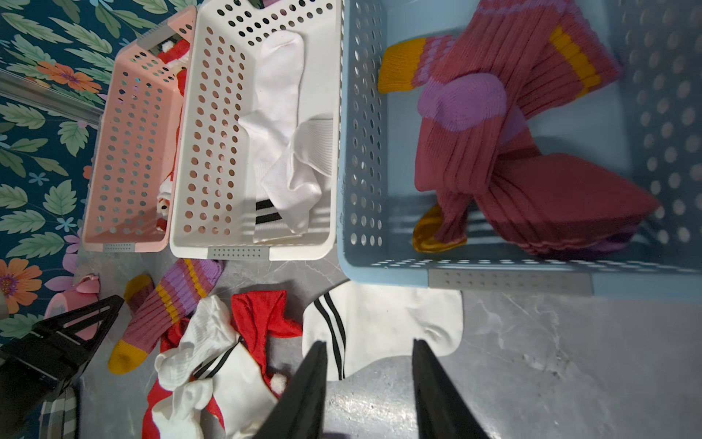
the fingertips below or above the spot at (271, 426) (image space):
above
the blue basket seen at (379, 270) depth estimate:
168 mm
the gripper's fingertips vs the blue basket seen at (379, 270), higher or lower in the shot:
lower
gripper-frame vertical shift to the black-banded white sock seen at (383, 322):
down by 111 mm
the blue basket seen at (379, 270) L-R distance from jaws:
right by 11 mm
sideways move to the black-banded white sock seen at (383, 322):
right by 19 mm
